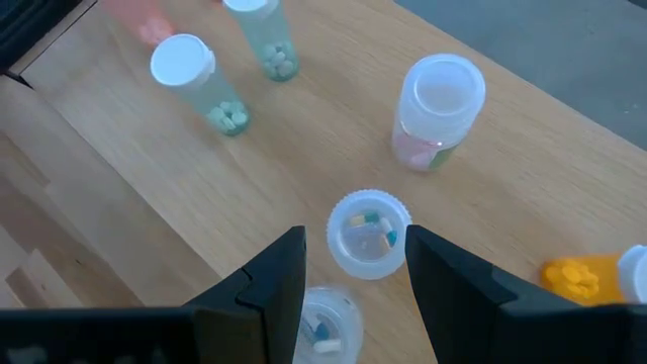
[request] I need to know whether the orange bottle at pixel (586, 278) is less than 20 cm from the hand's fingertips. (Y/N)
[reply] Y
